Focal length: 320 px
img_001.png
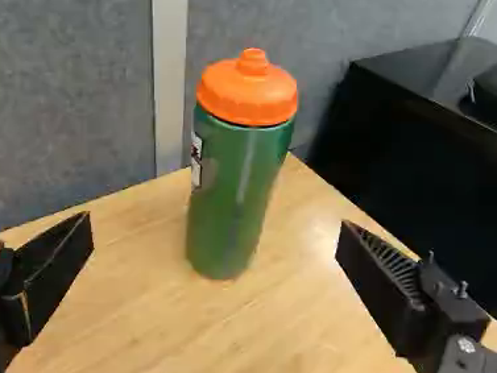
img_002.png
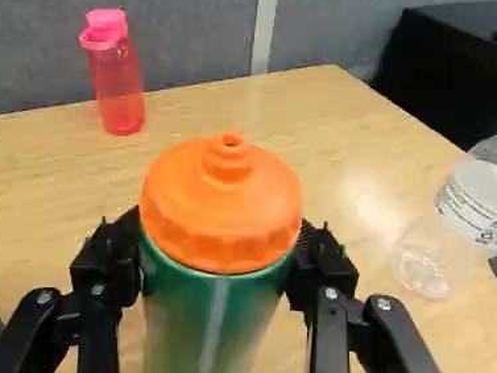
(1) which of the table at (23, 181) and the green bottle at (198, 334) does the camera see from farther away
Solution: The table
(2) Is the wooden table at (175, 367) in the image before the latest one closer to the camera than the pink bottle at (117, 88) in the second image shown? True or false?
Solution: True
